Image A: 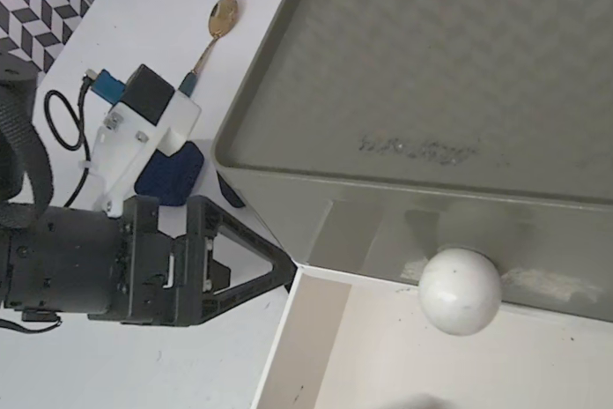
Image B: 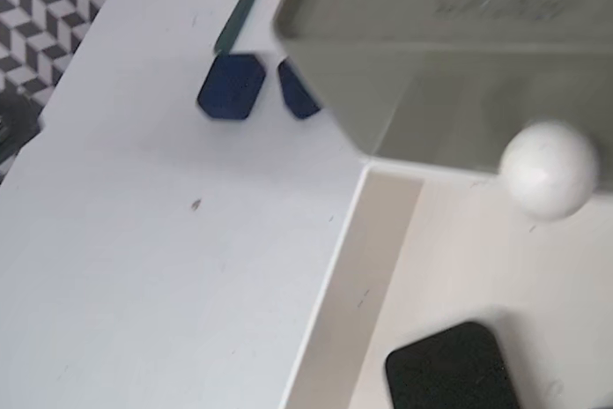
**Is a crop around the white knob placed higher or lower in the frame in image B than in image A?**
higher

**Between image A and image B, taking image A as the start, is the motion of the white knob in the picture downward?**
no

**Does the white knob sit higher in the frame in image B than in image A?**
yes

